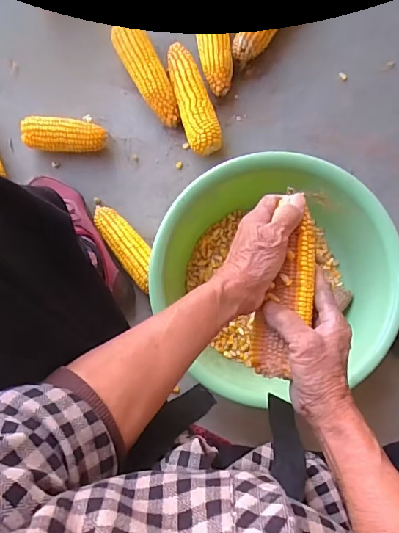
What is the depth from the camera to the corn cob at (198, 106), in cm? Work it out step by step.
Edges: (176, 42), (210, 155)
True span across the line of sight ≈ 19.3 cm
Span in pixels = √((210 − 176)² + (155 − 42)²) = 118 px
Focal length ≈ 440 px
Distance = focal length × true span ÷ span in pixels = 440 × 19.3 ÷ 118 = 72.0 cm
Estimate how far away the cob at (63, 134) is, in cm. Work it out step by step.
Edges: (20, 132), (107, 137)
True span across the line of sight ≈ 14.4 cm
Span in pixels = √((107 − 20)² + (137 − 132)²) = 87 px
Distance = focal length × true span ÷ span in pixels = 440 × 14.4 ÷ 87 = 72.8 cm
